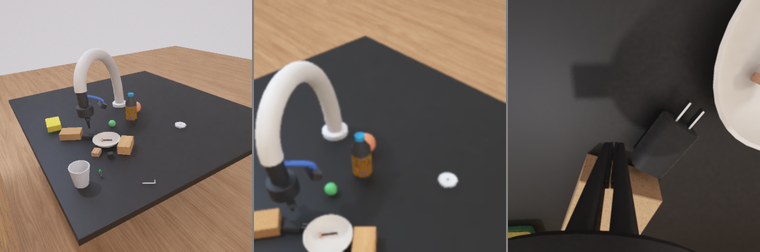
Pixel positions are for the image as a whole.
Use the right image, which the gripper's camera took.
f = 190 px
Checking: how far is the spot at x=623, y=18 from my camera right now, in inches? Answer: about 4.7 in
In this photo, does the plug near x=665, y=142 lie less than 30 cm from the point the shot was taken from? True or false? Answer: true
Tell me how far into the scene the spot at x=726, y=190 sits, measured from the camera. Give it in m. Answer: about 0.198 m
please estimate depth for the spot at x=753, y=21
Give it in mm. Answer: about 117 mm
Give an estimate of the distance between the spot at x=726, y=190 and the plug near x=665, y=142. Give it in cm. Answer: about 11.0 cm
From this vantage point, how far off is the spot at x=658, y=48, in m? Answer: about 0.129 m
